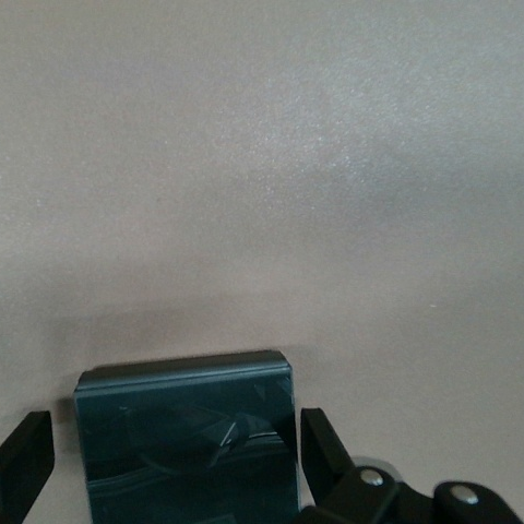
The camera is separated from the black phone at 186,431 by 13.3 cm.
With respect to the gripper tips, the lateral displacement of the black phone at 186,431 is 0.5 cm to the right.
